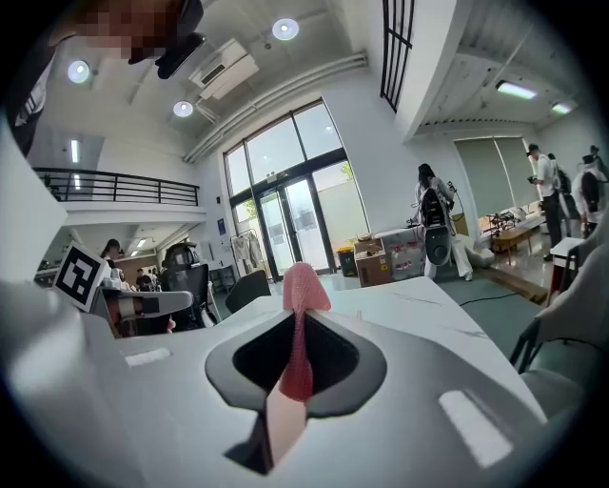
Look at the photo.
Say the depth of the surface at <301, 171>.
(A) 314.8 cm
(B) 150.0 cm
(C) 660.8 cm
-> A
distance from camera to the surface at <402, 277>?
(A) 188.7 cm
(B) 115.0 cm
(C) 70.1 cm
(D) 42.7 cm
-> A
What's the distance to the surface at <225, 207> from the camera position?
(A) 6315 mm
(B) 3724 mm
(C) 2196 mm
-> B
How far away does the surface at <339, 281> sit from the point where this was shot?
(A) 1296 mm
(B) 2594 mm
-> B
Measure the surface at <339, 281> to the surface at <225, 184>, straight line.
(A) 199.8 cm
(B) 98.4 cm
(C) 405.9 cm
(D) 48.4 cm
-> C
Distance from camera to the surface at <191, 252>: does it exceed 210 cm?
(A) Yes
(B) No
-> B
